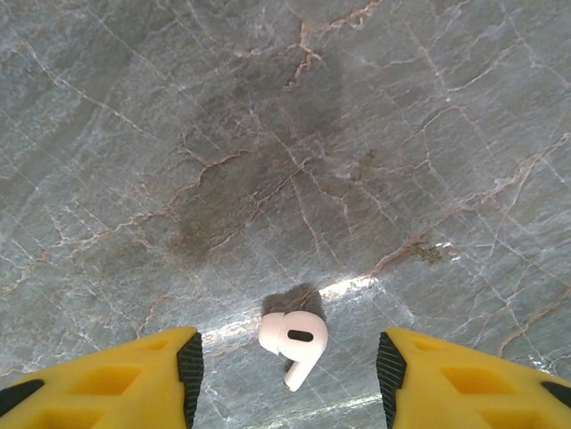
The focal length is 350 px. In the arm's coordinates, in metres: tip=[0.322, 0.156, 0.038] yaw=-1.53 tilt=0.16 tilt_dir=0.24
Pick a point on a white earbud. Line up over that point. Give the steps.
White earbud: pixel (296, 334)
Spot straight below the gripper: (292, 296)
Error right in the image: about 0.002 m
Error up in the image: about -0.008 m
Image right, in the arm's axes = (cos(yaw), sin(yaw)) = (cos(-1.53), sin(-1.53)) = (0.041, -0.999)
Image up, in the arm's axes = (-sin(yaw), cos(yaw)) = (0.999, 0.041)
Move = error right * image right + error up * image up = 0.002 * (0.041, -0.999) + (-0.008) * (0.999, 0.041) = (-0.008, -0.002) m
Target = tip + move = (0.322, 0.156) + (-0.008, -0.002) = (0.314, 0.154) m
Distance to move = sqrt((-0.008)^2 + (-0.002)^2) = 0.008 m
Lined up already (within 0.02 m)? 0.008 < 0.02, so yes
